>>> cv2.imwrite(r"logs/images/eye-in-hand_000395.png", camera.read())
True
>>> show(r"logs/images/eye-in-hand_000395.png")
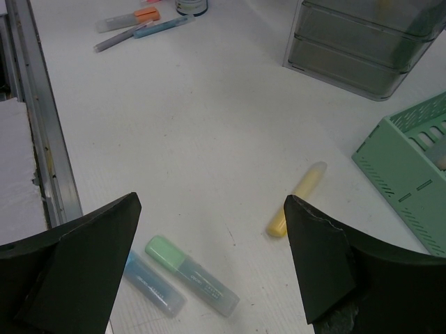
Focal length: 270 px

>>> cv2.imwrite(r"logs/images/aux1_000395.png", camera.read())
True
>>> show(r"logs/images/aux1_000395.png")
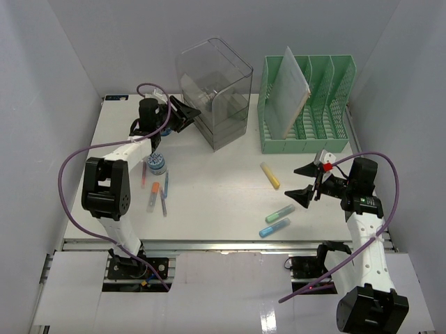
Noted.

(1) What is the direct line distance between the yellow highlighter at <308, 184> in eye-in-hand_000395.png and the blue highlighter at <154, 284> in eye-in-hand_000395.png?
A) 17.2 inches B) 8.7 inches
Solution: B)
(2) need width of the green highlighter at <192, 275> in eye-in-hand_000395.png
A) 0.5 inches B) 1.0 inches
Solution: B)
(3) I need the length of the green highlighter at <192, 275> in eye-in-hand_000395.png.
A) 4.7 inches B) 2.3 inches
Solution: A)
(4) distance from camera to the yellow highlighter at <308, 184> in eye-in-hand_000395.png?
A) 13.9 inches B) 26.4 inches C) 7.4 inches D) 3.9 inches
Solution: A)
